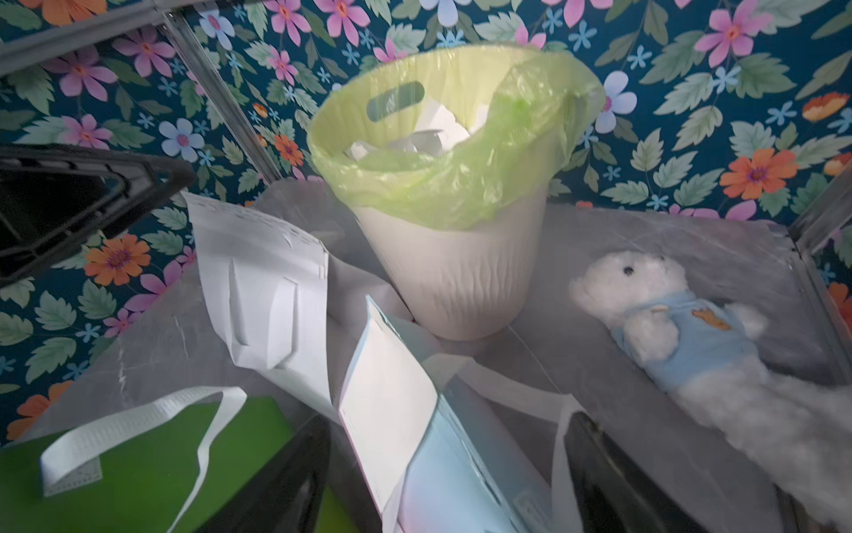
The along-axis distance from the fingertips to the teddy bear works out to 4.1 in.
